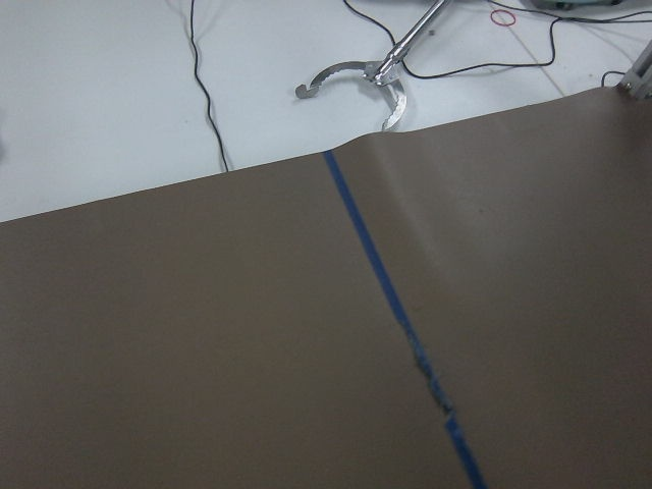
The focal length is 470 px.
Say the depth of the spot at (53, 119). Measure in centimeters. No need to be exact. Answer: 64 cm
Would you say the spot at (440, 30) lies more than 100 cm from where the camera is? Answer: no
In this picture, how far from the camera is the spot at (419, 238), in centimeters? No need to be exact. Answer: 45 cm
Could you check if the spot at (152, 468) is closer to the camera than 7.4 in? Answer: no
